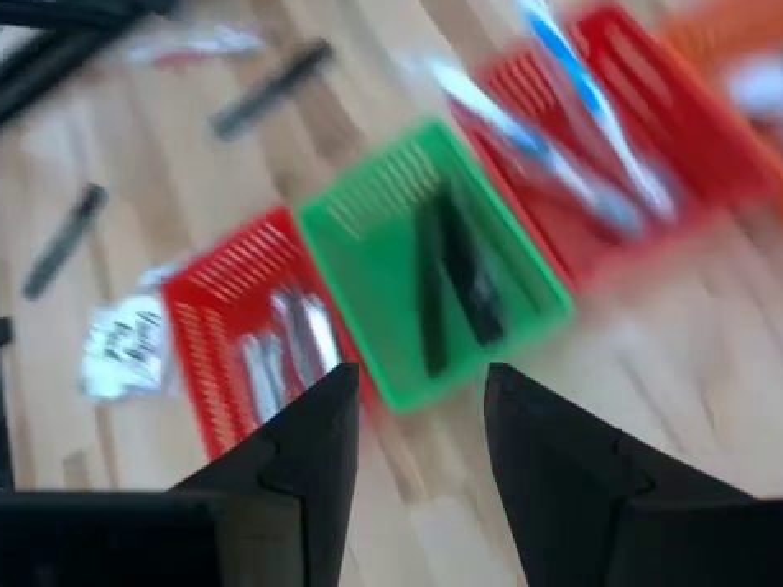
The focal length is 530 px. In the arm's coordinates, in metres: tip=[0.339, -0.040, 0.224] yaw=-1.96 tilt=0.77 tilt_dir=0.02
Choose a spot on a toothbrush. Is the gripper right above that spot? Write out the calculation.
Toothbrush: pixel (607, 203)
Where the gripper would land: (531, 444)
Offset right in the picture: about 0.058 m
Offset up in the picture: about 0.135 m
Picture right, in the arm's axes = (cos(yaw), sin(yaw)) = (cos(-1.96), sin(-1.96)) = (-0.379, -0.925)
Picture up, in the arm's axes = (-sin(yaw), cos(yaw)) = (0.925, -0.379)
Move = offset right * picture right + offset up * picture up = 0.058 * (-0.379, -0.925) + 0.135 * (0.925, -0.379) = (0.103, -0.105) m
Goal = tip + move = (0.339, -0.040) + (0.103, -0.105) = (0.442, -0.145) m
Length of the move = sqrt(0.103^2 + (-0.105)^2) = 0.147 m
Lined up (within 0.02 m)? 0.147 >= 0.02, so no
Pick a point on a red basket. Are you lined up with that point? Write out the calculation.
Red basket: pixel (688, 135)
Where the gripper would land: (531, 444)
Offset right in the picture: about 0.103 m
Offset up in the picture: about 0.165 m
Picture right, in the arm's axes = (cos(yaw), sin(yaw)) = (cos(-1.96), sin(-1.96)) = (-0.379, -0.925)
Picture up, in the arm's axes = (-sin(yaw), cos(yaw)) = (0.925, -0.379)
Move = offset right * picture right + offset up * picture up = 0.103 * (-0.379, -0.925) + 0.165 * (0.925, -0.379) = (0.114, -0.158) m
Goal = tip + move = (0.339, -0.040) + (0.114, -0.158) = (0.453, -0.198) m
Length of the move = sqrt(0.114^2 + (-0.158)^2) = 0.195 m
Lined up (within 0.02 m)? 0.195 >= 0.02, so no
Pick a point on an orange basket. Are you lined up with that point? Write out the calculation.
Orange basket: pixel (736, 27)
Where the gripper would land: (531, 444)
Offset right in the picture: about 0.142 m
Offset up in the picture: about 0.236 m
Picture right, in the arm's axes = (cos(yaw), sin(yaw)) = (cos(-1.96), sin(-1.96)) = (-0.379, -0.925)
Picture up, in the arm's axes = (-sin(yaw), cos(yaw)) = (0.925, -0.379)
Move = offset right * picture right + offset up * picture up = 0.142 * (-0.379, -0.925) + 0.236 * (0.925, -0.379) = (0.164, -0.221) m
Goal = tip + move = (0.339, -0.040) + (0.164, -0.221) = (0.503, -0.261) m
Length of the move = sqrt(0.164^2 + (-0.221)^2) = 0.275 m
Lined up (within 0.02 m)? 0.275 >= 0.02, so no
